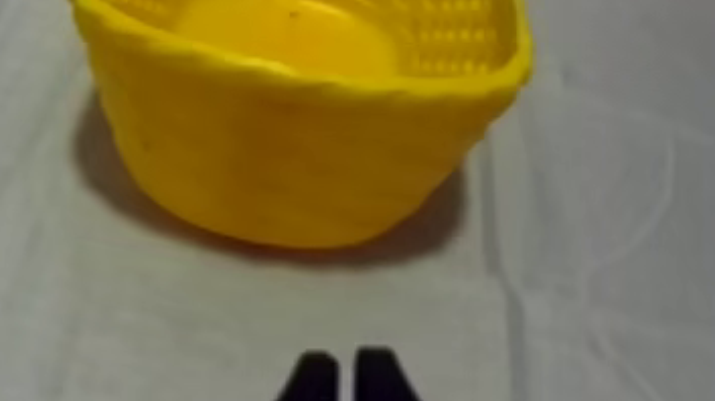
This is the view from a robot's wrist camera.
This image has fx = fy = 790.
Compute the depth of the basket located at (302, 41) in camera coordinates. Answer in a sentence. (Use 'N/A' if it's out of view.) The basket located at (302, 41) has a depth from the camera of 44.0 cm.
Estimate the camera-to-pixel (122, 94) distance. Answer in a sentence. Pixel (122, 94) lies at roughly 27.9 cm from the camera.
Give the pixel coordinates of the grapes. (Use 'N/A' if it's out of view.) N/A
